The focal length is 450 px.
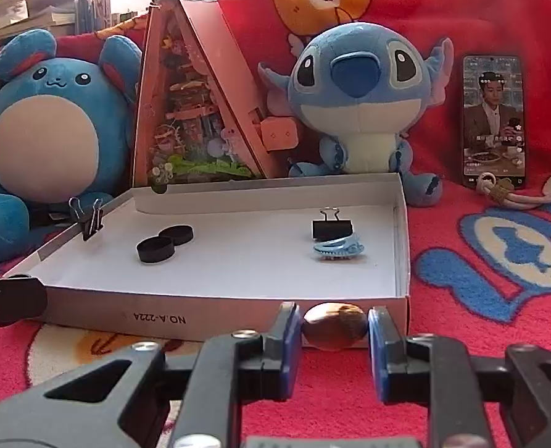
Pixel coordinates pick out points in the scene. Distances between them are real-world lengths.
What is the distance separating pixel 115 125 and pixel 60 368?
0.323 metres

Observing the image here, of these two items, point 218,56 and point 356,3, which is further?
point 356,3

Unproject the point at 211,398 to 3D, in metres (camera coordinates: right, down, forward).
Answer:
(-0.011, 0.029, 0.073)

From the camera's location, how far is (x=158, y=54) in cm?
46.8

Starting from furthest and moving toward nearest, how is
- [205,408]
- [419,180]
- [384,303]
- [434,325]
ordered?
[419,180], [434,325], [384,303], [205,408]

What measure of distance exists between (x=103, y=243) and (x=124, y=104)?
18.0 cm

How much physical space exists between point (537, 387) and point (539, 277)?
26.8cm

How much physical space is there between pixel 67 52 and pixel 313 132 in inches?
13.43

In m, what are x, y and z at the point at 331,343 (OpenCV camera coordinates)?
(0.016, 0.036, 0.134)

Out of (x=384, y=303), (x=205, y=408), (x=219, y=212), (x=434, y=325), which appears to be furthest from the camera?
(x=219, y=212)

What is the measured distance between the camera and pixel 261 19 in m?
0.544

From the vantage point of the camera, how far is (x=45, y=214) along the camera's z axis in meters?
0.535

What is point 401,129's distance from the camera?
0.458m

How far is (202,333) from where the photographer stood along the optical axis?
0.282m

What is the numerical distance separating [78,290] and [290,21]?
1.342ft

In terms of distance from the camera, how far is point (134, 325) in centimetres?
29.4

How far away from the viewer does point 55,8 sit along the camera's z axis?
1.868 ft

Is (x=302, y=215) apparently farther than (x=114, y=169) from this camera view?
No

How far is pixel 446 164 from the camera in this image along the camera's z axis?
51.1cm

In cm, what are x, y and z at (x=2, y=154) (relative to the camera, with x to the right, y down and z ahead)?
(-32.8, -7.7, 47.5)

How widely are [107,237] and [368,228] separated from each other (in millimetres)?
263

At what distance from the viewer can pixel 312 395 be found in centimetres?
23.3

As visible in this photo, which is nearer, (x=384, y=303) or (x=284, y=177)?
(x=384, y=303)
